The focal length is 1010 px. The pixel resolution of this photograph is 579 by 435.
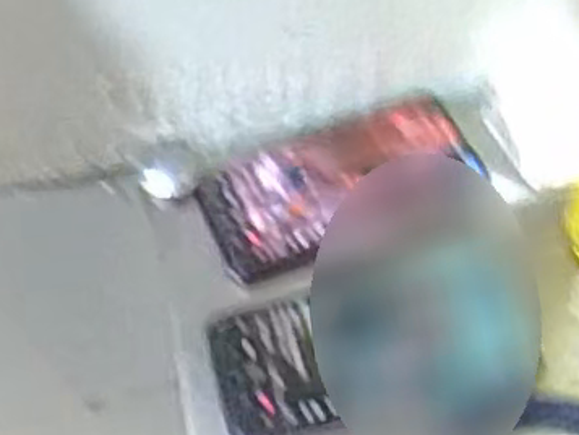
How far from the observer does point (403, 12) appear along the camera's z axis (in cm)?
56.6

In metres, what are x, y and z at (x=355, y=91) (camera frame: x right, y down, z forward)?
(0.040, -0.076, 0.612)

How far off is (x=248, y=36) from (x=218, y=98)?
4.6 cm

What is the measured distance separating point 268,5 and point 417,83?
10.8 centimetres

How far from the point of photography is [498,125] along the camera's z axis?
0.60 meters

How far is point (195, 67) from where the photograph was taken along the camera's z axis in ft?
1.92

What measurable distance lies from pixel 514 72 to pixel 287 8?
14.1 centimetres

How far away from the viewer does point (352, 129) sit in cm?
60.0

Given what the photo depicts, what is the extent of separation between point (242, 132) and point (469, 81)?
14.0 cm

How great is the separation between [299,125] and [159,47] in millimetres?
101

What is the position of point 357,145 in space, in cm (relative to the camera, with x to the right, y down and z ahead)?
(4.0, -4.3, 59.8)

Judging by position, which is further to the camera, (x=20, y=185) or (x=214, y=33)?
(x=20, y=185)

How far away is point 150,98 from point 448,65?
17.7 centimetres

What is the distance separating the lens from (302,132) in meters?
0.63

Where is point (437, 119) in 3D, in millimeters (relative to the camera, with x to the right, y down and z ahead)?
(90, -60, 617)

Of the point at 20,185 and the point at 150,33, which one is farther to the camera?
the point at 20,185

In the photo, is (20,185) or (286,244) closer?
(286,244)

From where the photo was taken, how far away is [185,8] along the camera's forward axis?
560 millimetres

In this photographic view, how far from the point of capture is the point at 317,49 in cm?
58.3

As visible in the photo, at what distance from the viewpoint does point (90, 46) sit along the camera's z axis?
1.898 feet

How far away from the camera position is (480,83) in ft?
1.99
